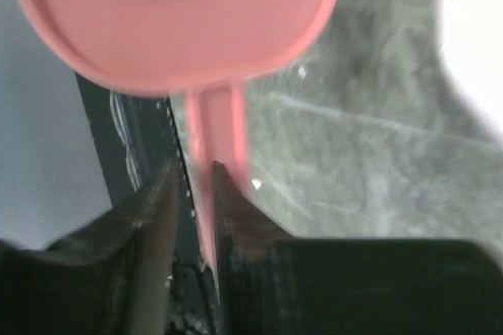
Which edge of the photo, left or right, is the white tissue roll nearer to? -> right
Nudging the white tissue roll sideways with fingers on its left side in the camera's view: away from the gripper or toward the gripper? -> away from the gripper
